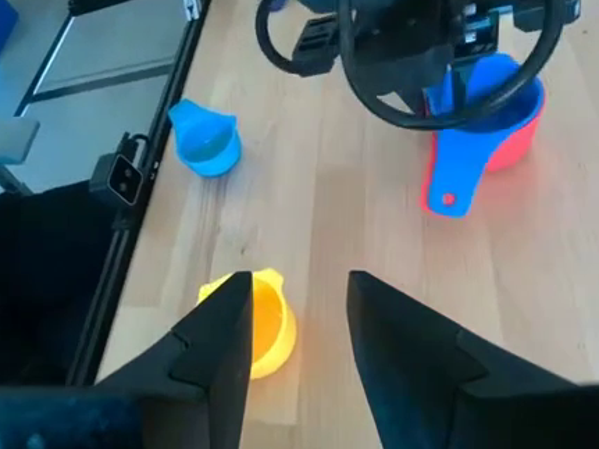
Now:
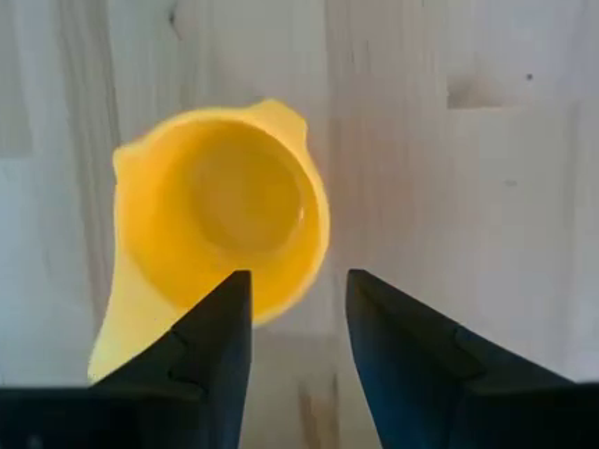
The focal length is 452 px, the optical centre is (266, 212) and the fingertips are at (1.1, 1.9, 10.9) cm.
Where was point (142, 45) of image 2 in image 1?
[226, 260]
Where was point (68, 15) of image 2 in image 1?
[197, 248]
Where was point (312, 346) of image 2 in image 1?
[279, 432]
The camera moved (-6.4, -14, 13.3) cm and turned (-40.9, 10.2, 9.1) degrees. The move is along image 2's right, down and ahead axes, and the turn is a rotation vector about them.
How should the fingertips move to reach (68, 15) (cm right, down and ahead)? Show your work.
Match in image 1: (197, 248)
Lens distortion: small
Corrected for the turn = (197, 248) rotated by (40.9, -10.2, -9.1) degrees = (58, -104)
Shift in y = -104 - 15 = -119 px
Pixels from centre = -104 - 212 = -316 px
Depth = (focal length * move down - pixels from centre * move ahead) / shift = (452 * (-14) - (-316) * 13.3) / (-119) = (-6328 - (-4202.8)) / (-119) = -2125.2 / (-119) = 17.9 cm
Right of the camera = (x - centre x) * depth / focal length = (68 - 266) * 17.9 / 452 = -7.8 cm
Down from the camera = (y - centre y) * depth / focal length = (15 - 212) * 17.9 / 452 = -7.8 cm
From the fingertips = (right, down, depth) - fingertips = (-7.8, -7.8, 17.9) - (1.1, 1.9, 10.9) = (-8.9, -9.7, 7.0) cm
Is that point where the fingertips would close? no
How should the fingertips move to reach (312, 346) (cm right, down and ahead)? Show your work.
Match in image 1: (279, 432)
Lens distortion: small
Corrected for the turn = (279, 432) rotated by (40.9, -10.2, -9.1) degrees = (204, 94)
Shift in y = 94 - 346 = -252 px
Pixels from centre = 94 - 212 = -118 px
Depth = (focal length * move down - pixels from centre * move ahead) / shift = (452 * (-14) - (-118) * 13.3) / (-252) = (-6328 - (-1569.4)) / (-252) = -4758.6 / (-252) = 18.9 cm
Right of the camera = (x - centre x) * depth / focal length = (312 - 266) * 18.9 / 452 = 1.9 cm
Down from the camera = (y - centre y) * depth / focal length = (346 - 212) * 18.9 / 452 = 5.6 cm
From the fingertips = (right, down, depth) - fingertips = (1.9, 5.6, 18.9) - (1.1, 1.9, 10.9) = (0.8, 3.7, 8.0) cm
Is that point where the fingertips would close? no
